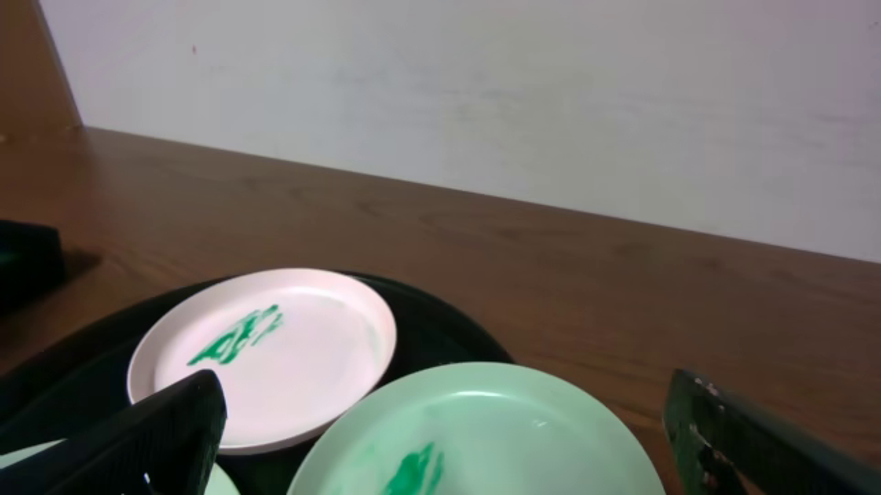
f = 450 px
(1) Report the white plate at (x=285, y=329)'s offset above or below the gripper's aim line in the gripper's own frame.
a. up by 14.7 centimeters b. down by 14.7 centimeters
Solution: b.
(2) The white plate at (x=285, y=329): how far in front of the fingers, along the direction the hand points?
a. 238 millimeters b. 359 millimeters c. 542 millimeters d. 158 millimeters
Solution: a.
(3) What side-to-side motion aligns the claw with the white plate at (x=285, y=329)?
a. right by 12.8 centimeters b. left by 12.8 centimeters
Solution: b.
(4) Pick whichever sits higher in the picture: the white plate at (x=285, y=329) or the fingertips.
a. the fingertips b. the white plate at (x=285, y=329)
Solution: b.
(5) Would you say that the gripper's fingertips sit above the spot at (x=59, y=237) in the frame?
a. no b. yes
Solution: a.
